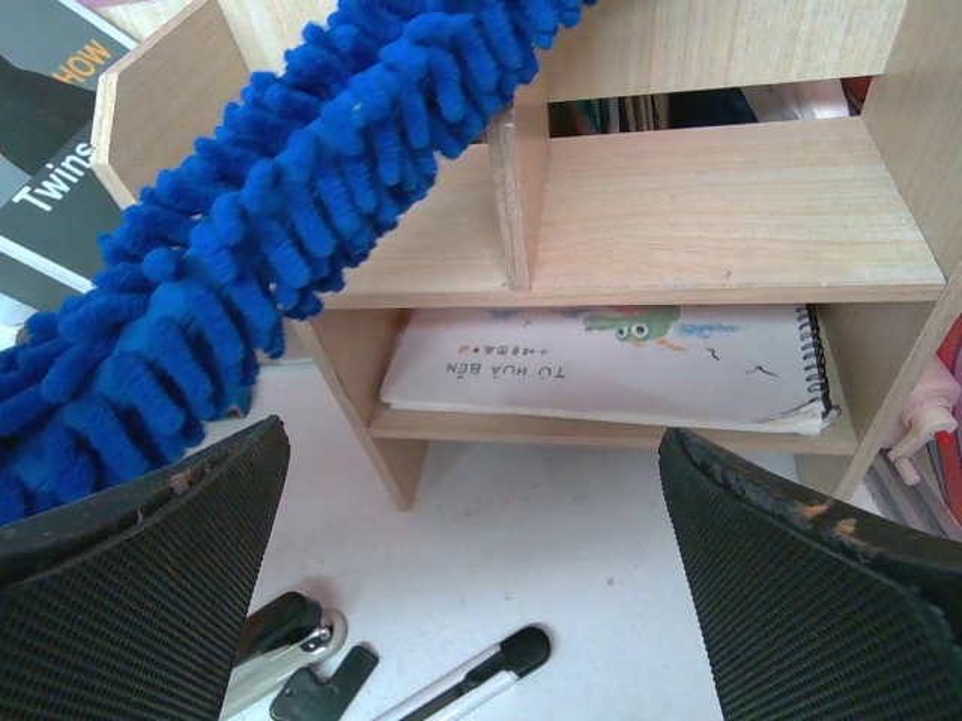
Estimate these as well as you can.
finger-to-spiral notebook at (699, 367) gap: 27cm
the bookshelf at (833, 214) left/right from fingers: 18cm to the right
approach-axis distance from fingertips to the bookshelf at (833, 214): 17cm
